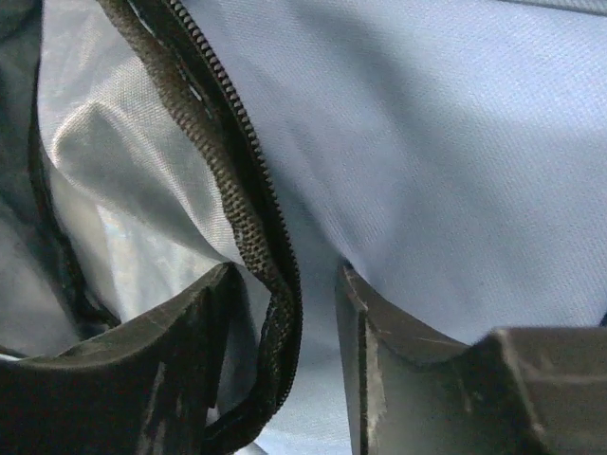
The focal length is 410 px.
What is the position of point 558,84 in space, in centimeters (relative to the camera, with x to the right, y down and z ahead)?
(6.4, -3.6, 10.3)

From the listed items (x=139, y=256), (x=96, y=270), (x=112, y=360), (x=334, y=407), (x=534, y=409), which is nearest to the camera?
(x=534, y=409)

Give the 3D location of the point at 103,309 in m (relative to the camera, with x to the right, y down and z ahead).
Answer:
(-0.146, 0.060, 0.298)

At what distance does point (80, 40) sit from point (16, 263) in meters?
0.203

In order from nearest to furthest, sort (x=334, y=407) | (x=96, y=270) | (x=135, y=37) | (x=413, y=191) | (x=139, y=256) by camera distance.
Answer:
(x=135, y=37) → (x=413, y=191) → (x=334, y=407) → (x=139, y=256) → (x=96, y=270)

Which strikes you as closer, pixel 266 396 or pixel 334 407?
pixel 266 396

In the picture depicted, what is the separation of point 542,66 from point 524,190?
32 mm

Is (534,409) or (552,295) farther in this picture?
(552,295)

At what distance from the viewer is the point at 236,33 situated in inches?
5.32

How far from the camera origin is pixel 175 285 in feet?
0.596

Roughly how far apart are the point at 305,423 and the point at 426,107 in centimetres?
13.5

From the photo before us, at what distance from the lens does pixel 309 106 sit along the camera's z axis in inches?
5.16

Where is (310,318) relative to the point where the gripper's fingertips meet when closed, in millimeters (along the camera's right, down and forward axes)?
(9, 15, 2)

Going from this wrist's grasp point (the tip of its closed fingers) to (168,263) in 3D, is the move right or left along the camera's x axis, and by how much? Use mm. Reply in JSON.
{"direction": "left", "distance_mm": 53}

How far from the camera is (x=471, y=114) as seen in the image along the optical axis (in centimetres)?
11.3

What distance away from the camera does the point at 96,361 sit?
0.206 ft

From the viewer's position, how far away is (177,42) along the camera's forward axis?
0.346 feet

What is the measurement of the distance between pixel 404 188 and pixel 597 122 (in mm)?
52

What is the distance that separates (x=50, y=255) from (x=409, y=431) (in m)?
0.311

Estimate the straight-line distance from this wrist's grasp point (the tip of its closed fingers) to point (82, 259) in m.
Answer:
0.216

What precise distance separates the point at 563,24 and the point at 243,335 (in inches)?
5.03

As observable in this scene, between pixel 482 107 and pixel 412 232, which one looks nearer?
pixel 482 107

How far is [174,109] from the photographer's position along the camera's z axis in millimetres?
107

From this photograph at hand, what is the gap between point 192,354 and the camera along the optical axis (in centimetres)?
10.0

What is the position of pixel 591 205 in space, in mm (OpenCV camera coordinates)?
(76, -6, 108)

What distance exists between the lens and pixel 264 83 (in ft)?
0.438

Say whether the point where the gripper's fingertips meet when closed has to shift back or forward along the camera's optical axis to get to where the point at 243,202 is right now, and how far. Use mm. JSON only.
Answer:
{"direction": "back", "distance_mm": 37}
